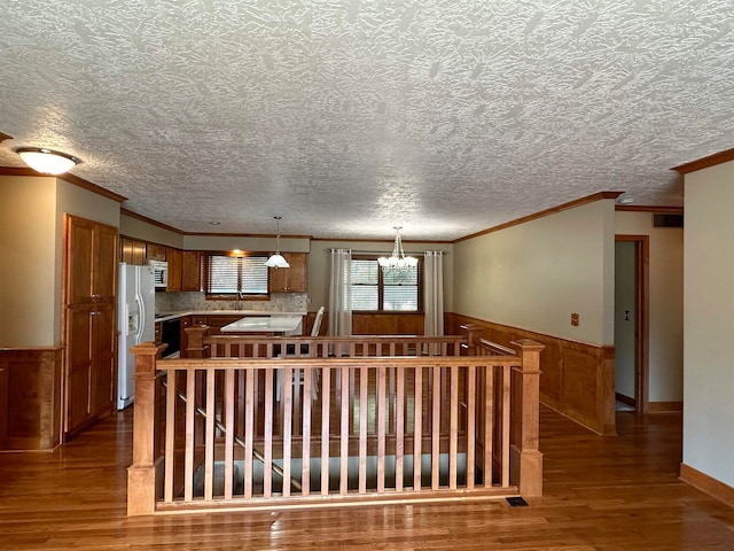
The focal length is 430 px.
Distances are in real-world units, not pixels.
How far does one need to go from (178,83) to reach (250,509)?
92.7 inches

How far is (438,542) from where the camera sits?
91.0 inches

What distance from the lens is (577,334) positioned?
4477 millimetres

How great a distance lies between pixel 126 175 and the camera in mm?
3584

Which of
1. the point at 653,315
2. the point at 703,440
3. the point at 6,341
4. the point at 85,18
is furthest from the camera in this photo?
the point at 653,315

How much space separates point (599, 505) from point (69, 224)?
179 inches

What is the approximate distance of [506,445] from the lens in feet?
9.52

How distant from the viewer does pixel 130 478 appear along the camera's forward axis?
254 cm

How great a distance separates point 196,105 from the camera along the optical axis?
213 centimetres

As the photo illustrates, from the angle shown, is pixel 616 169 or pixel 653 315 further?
pixel 653 315

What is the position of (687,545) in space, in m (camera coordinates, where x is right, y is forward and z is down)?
(1.72, 2.32, 1.45)

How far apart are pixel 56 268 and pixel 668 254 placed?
6105 mm

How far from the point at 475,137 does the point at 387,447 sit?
2718 millimetres

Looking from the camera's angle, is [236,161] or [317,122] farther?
[236,161]

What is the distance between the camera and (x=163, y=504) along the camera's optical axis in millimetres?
2584

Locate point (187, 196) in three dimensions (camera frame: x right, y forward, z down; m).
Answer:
(-1.85, 4.46, -0.81)

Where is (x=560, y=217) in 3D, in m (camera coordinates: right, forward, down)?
(2.14, 4.79, -0.64)

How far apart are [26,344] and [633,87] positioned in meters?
4.51

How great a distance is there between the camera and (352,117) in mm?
2285

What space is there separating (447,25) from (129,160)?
8.61 feet

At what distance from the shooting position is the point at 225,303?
7.89m

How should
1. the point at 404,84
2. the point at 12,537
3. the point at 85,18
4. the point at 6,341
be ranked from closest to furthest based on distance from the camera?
the point at 85,18
the point at 404,84
the point at 12,537
the point at 6,341
